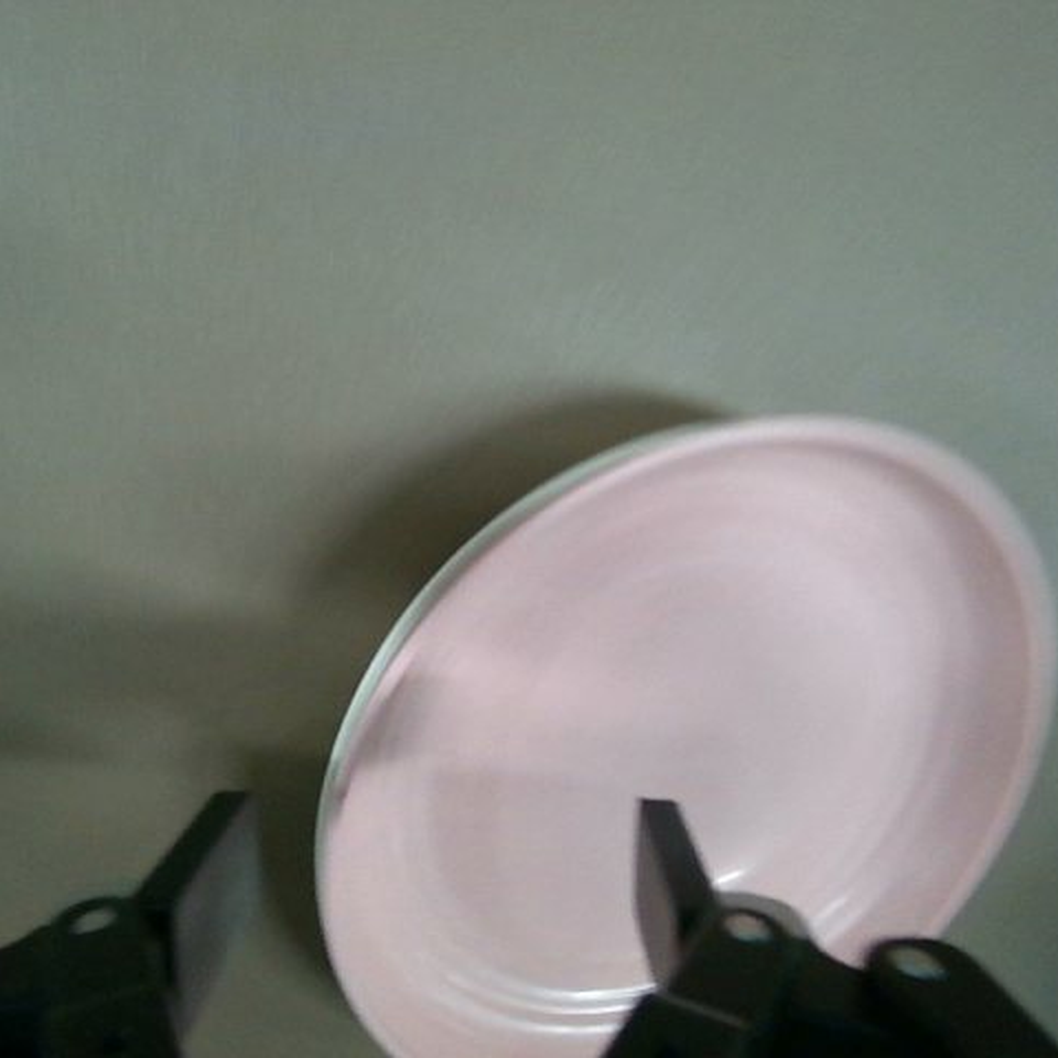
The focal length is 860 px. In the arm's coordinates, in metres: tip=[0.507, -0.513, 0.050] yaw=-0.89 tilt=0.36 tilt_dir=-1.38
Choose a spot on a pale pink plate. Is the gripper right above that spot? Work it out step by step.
Pale pink plate: pixel (713, 686)
Going straight down, the gripper lands at: (406, 776)
Error right in the image ≈ 0.082 m
Error up in the image ≈ 0.007 m
Image right, in the arm's axes = (cos(yaw), sin(yaw)) = (cos(-0.89), sin(-0.89)) = (0.629, -0.777)
Image up, in the arm's axes = (-sin(yaw), cos(yaw)) = (0.777, 0.629)
Move = error right · image right + error up · image up = 0.082 · (0.629, -0.777) + 0.007 · (0.777, 0.629) = (0.057, -0.059) m
New position = tip + move = (0.507, -0.513) + (0.057, -0.059) = (0.564, -0.572) m
Distance to move = √(0.057² + (-0.059)²) = 0.082 m
Lined up (within 0.02 m)? 0.082 ≥ 0.02, so no
